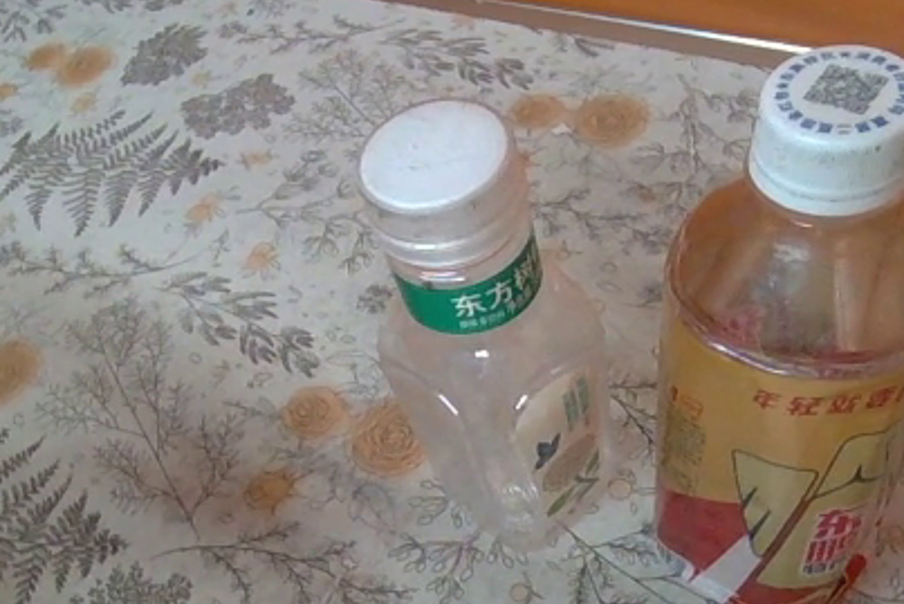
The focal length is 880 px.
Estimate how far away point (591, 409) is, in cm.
27.6
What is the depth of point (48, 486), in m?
0.39
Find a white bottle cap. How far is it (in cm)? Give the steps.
Position in the image: (842, 108)
Opposite edges: (823, 213), (852, 45)
Span in the image = sqrt((852 - 823)**2 + (213 - 45)**2) = 170 px
Physical span ~ 3.2 cm
Depth = focal length * physical span / span in the image = 880 * 3.2 / 170 = 16.6 cm
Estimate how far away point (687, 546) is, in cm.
27.7
